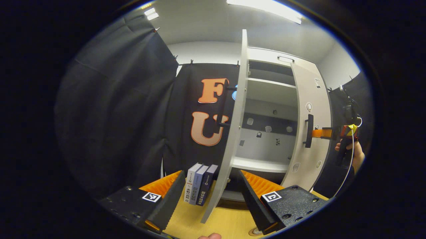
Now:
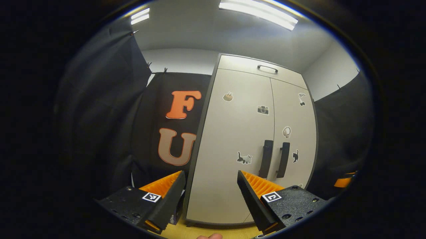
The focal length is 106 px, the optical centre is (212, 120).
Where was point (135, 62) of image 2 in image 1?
[164, 55]
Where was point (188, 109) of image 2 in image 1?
[218, 94]
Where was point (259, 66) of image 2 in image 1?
[278, 57]
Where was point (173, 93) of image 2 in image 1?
[202, 80]
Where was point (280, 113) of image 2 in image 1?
[298, 93]
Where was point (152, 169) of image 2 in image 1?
[183, 151]
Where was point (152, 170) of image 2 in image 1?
[183, 152]
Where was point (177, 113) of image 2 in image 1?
[208, 97]
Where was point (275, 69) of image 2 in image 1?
[292, 60]
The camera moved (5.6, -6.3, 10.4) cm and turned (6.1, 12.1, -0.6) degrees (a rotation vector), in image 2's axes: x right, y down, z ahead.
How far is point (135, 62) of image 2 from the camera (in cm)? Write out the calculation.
In image 1: (164, 55)
Lens distortion: too large to triangulate
Depth by eye ≈ 57.5 cm
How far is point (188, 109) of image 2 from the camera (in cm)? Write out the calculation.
In image 1: (218, 94)
Lens distortion: too large to triangulate
Depth by eye ≈ 88.5 cm
